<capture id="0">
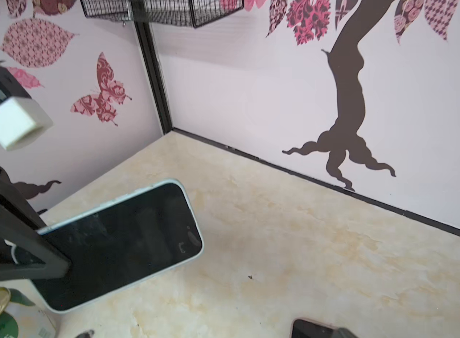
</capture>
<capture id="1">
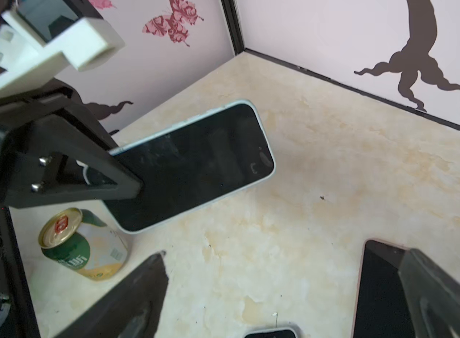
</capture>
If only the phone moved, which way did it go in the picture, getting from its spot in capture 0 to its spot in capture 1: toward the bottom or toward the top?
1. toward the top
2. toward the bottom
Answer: 1. toward the top
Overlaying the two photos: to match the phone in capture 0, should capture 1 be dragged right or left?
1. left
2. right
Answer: 1. left
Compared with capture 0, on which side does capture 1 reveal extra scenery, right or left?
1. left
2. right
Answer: 1. left
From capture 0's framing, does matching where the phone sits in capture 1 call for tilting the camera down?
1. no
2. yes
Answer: 2. yes
